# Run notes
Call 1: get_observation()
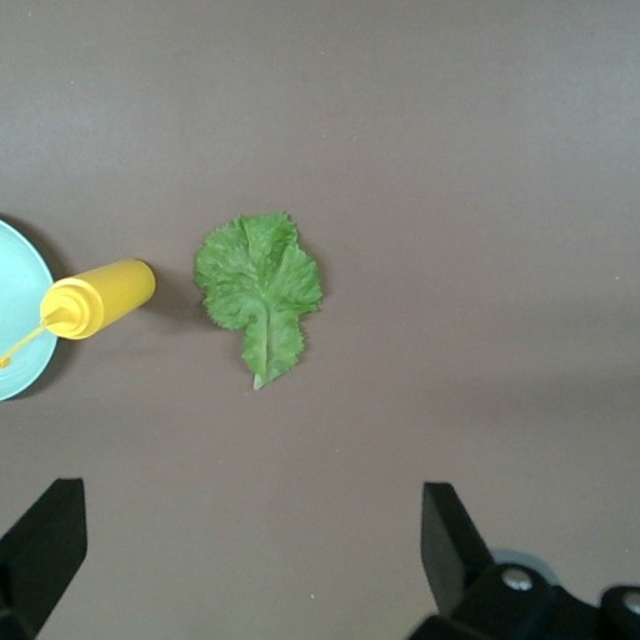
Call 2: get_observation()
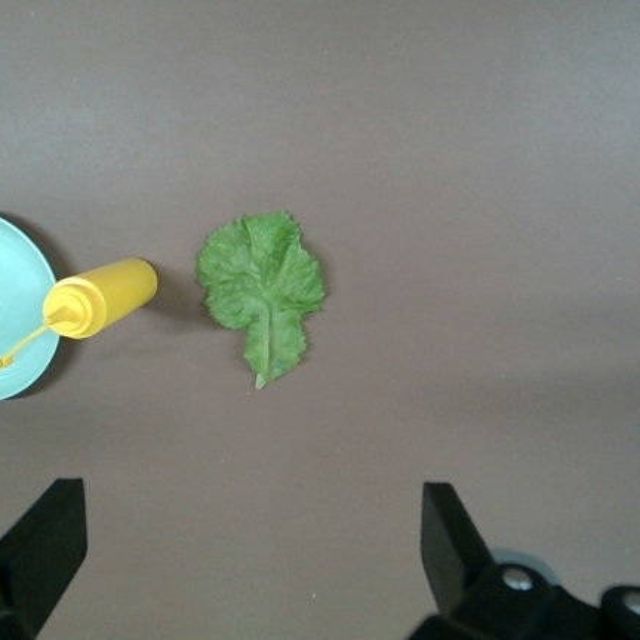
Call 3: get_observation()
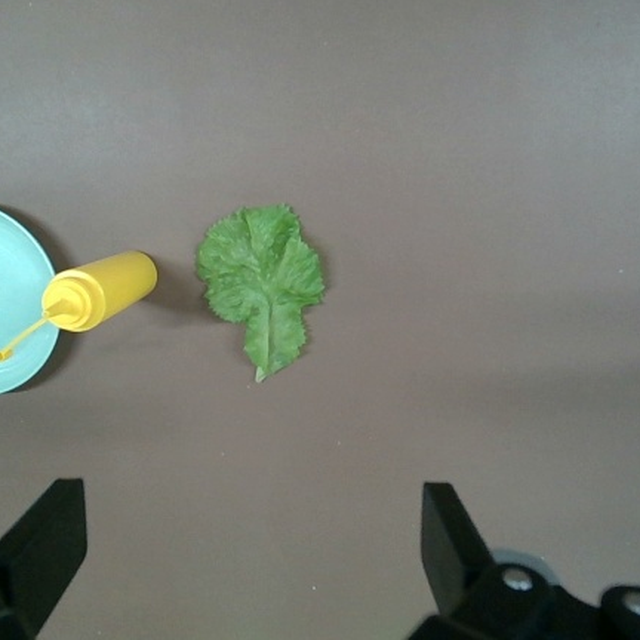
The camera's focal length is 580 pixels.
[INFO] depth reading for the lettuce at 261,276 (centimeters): 54.3
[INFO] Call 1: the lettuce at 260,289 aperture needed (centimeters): 11.2
